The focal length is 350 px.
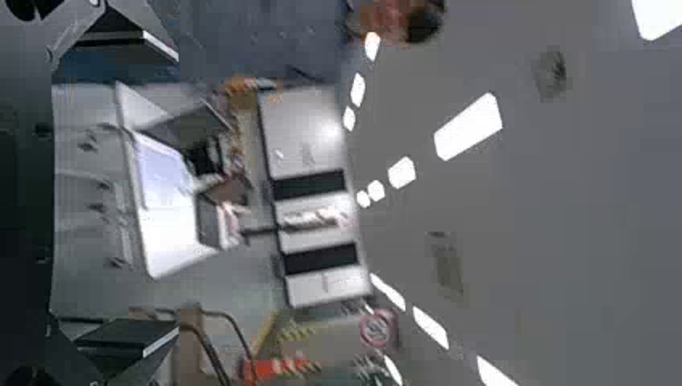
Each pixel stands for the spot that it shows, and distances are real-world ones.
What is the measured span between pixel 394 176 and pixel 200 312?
4.30m

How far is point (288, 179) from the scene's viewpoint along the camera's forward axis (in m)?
9.88

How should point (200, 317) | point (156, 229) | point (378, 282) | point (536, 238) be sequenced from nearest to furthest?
1. point (156, 229)
2. point (200, 317)
3. point (536, 238)
4. point (378, 282)

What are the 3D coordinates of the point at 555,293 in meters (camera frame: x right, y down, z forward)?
(1.463, 0.716, 2.425)

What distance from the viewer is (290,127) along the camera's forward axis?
991.8 cm

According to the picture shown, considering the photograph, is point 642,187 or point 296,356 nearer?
point 642,187

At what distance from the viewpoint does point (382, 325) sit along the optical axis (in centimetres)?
464.2

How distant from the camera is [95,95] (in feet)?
7.30

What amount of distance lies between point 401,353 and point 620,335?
19.778ft

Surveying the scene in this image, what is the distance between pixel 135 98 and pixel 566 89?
2222 millimetres

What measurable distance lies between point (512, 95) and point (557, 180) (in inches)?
28.54

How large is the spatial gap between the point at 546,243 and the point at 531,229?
0.536 feet

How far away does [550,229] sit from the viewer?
2.38 m

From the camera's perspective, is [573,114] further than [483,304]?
No

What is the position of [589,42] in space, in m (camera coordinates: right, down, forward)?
(1.313, -0.805, 1.870)

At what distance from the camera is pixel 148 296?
2406mm

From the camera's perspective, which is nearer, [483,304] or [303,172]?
[483,304]

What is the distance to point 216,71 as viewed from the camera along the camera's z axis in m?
1.15

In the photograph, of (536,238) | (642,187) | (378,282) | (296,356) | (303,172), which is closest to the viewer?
(642,187)

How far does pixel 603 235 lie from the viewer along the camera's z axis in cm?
195.9

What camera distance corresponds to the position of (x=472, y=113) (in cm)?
304.9

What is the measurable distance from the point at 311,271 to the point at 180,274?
691.1 centimetres

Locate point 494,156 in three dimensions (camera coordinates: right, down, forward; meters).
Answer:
(1.239, -0.290, 2.916)
